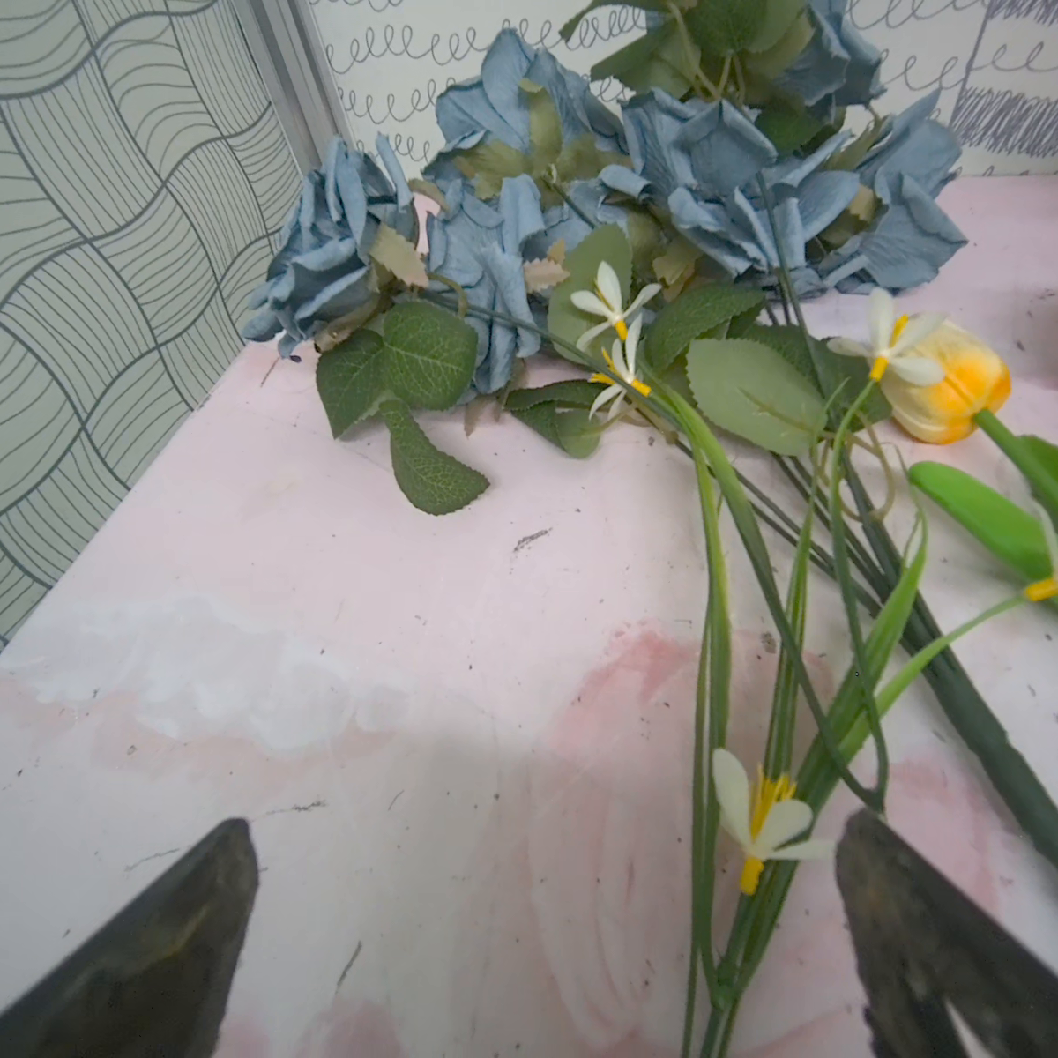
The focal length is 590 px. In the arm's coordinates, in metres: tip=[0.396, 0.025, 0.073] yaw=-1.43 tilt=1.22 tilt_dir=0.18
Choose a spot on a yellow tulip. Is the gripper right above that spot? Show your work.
Yellow tulip: at (938, 409)
Going straight down, the gripper lands at: (576, 926)
Gap right in the image ≈ 0.125 m
Gap up in the image ≈ 0.126 m
Image right, in the arm's axes = (cos(yaw), sin(yaw)) = (cos(-1.43), sin(-1.43)) = (0.140, -0.990)
Image up, in the arm's axes = (-sin(yaw), cos(yaw)) = (0.990, 0.140)
Move = gap right × image right + gap up × image up = 0.125 × (0.140, -0.990) + 0.126 × (0.990, 0.140) = (0.142, -0.106) m
New position = tip + move = (0.396, 0.025) + (0.142, -0.106) = (0.538, -0.081) m
Length of the move = √(0.142² + (-0.106)²) = 0.177 m
Lined up (within 0.02 m)? 0.177 ≥ 0.02, so no
